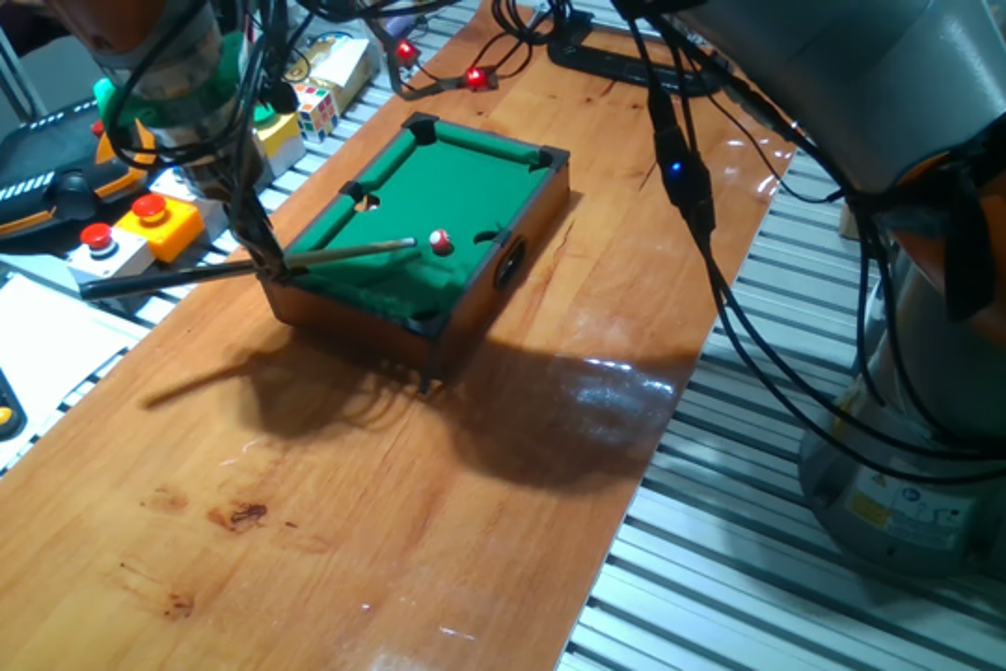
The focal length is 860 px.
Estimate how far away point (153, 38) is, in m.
0.659
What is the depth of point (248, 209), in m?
0.815
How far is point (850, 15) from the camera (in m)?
0.475
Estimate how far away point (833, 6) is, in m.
0.474
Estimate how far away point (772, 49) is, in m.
0.502
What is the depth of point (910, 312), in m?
0.684
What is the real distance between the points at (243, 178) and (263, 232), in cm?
5.3
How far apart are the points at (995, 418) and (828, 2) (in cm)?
35.4
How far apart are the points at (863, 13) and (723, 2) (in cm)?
7.7
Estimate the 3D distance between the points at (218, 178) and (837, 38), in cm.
55.1
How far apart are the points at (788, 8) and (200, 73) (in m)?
0.479
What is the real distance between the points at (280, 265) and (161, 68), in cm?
26.2
